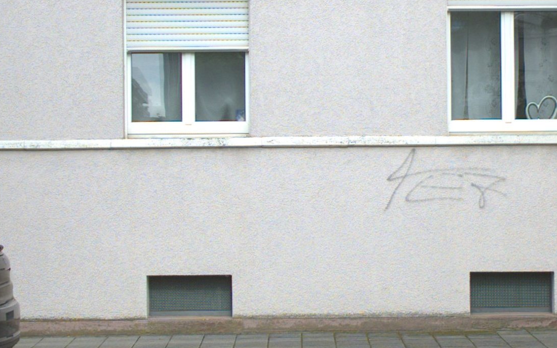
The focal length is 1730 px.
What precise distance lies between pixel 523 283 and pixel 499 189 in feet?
3.08

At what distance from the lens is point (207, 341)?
51.7 ft

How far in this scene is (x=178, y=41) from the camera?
16421 mm

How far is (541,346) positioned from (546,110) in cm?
282

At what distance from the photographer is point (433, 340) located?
15608 millimetres

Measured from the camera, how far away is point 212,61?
54.8 feet

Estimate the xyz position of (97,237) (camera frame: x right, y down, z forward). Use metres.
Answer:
(-1.69, 0.60, 16.29)

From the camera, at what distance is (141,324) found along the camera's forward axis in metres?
16.2

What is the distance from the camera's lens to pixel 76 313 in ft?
53.4

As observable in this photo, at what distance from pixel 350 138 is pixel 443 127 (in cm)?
88

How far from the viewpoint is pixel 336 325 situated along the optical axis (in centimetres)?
1620

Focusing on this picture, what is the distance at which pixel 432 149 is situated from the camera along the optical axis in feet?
53.2

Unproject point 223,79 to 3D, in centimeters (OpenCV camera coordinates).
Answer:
(-54, -91, 1674)

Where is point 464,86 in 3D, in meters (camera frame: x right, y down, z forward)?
(1.78, -0.83, 16.54)

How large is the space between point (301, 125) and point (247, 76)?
2.51ft

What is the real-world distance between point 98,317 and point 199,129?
2.00 m

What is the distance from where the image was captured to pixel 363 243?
53.2 feet

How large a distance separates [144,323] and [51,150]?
72.2 inches
